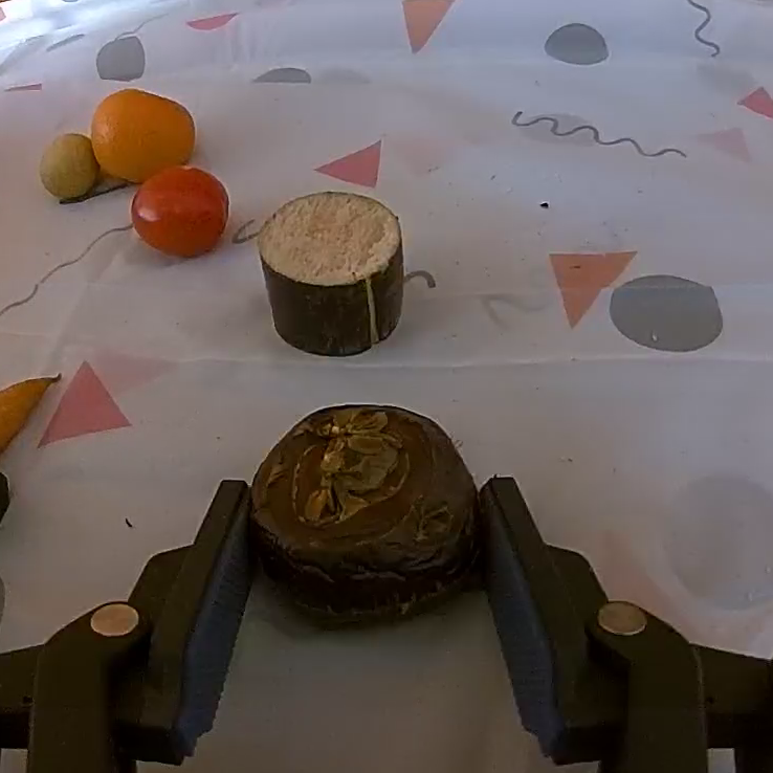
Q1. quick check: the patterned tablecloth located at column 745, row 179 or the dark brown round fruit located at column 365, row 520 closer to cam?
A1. the dark brown round fruit

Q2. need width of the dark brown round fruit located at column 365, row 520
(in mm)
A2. 38 mm

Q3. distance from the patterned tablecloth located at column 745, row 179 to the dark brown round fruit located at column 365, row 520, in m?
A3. 0.181 m

